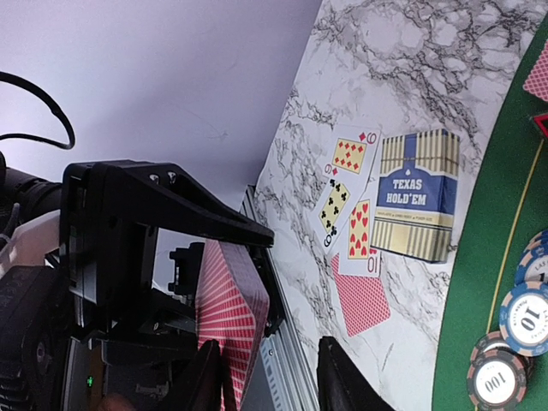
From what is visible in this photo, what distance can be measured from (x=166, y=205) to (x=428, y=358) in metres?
0.199

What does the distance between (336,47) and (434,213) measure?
277mm

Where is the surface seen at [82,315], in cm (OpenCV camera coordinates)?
(-10.0, 6.1, 13.1)

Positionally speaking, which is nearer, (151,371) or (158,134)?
(158,134)

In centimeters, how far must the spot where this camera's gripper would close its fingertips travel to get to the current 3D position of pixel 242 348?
1.2

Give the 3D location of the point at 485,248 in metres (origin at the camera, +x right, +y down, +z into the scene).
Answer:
(0.134, 0.028, 0.146)

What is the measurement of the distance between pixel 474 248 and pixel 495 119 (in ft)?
0.279

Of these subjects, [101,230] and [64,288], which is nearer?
[64,288]

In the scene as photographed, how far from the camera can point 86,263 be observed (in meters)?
0.119

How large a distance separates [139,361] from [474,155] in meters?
0.240

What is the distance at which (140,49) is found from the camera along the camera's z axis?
42.0 centimetres

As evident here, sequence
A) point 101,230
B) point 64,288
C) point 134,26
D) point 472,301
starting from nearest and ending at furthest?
1. point 64,288
2. point 101,230
3. point 472,301
4. point 134,26

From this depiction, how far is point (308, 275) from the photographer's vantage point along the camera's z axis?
0.351 meters

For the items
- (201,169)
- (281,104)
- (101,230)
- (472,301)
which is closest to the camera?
(101,230)

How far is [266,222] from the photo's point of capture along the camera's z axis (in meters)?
0.506

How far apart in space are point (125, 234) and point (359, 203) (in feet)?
0.702

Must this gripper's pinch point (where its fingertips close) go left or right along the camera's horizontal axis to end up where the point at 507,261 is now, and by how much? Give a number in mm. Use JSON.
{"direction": "right", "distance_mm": 139}

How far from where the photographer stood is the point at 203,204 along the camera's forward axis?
6.21 inches

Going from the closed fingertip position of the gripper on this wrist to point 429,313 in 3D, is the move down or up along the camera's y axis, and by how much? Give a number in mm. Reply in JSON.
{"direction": "down", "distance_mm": 27}

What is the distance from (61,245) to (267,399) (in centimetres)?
41.3

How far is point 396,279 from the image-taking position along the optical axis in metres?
0.218

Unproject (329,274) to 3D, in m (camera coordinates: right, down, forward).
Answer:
(0.067, 0.077, 0.309)

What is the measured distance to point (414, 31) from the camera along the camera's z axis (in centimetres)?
21.6

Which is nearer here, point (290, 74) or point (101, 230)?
point (101, 230)

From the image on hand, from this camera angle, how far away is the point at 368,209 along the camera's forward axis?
0.870ft

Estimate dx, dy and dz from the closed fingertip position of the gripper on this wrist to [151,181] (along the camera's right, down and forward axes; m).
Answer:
(-0.052, -0.061, 0.029)

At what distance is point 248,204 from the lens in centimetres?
61.1
